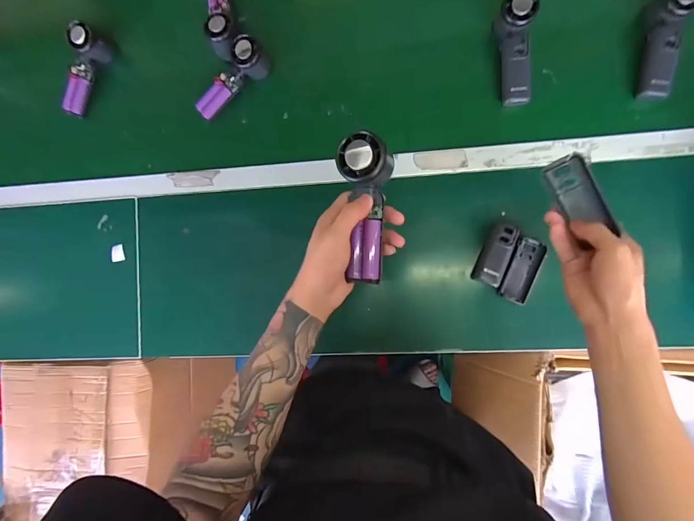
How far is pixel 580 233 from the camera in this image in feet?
1.237

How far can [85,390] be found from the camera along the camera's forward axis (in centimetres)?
86.1

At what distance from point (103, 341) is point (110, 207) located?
53.2 cm

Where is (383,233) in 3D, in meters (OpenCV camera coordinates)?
(0.042, -0.031, 0.390)

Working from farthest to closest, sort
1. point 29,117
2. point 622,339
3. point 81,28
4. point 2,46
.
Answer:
point 29,117 > point 2,46 > point 81,28 > point 622,339

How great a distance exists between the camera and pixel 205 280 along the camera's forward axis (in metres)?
0.785

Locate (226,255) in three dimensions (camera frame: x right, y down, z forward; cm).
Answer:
(-29.1, -1.3, 83.4)

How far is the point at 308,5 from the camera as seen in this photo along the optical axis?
2.060 ft

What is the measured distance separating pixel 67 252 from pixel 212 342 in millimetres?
465

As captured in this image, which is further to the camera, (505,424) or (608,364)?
(505,424)

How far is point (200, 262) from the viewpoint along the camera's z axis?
776 mm

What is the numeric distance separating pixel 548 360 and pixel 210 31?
31.18 inches

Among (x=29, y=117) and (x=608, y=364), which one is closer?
(x=608, y=364)

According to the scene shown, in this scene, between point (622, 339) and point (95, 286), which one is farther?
point (95, 286)

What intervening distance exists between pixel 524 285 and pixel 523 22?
0.414 metres

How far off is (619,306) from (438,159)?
0.350 meters

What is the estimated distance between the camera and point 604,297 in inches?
13.61

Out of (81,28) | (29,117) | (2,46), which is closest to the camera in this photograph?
(81,28)

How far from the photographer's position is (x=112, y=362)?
0.843 metres

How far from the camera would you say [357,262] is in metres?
0.388

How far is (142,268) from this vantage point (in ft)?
2.143

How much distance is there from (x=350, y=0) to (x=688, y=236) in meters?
0.712

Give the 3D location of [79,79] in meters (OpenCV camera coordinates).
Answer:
(-0.498, -0.336, 0.642)
